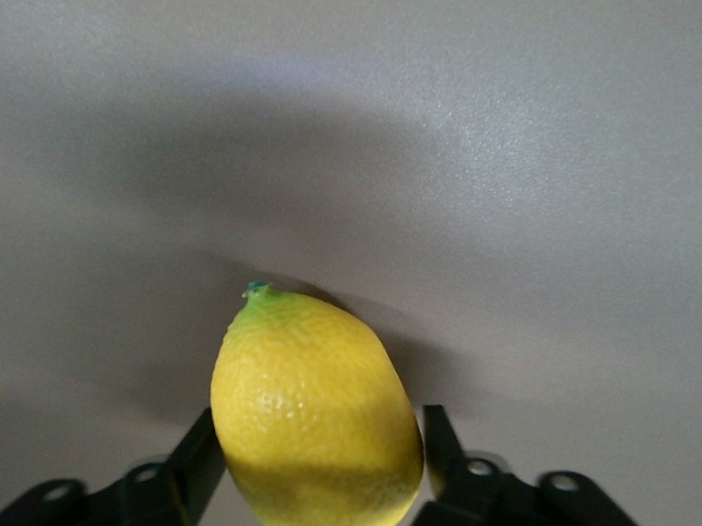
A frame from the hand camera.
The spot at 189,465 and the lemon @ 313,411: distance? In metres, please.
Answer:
0.039 metres
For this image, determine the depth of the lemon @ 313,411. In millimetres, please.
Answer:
116 millimetres
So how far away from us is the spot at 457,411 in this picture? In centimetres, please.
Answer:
17.4 centimetres
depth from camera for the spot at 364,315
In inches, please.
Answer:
6.4 inches
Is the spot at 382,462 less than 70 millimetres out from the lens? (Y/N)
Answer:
N
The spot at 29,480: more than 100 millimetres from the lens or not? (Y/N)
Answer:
Y
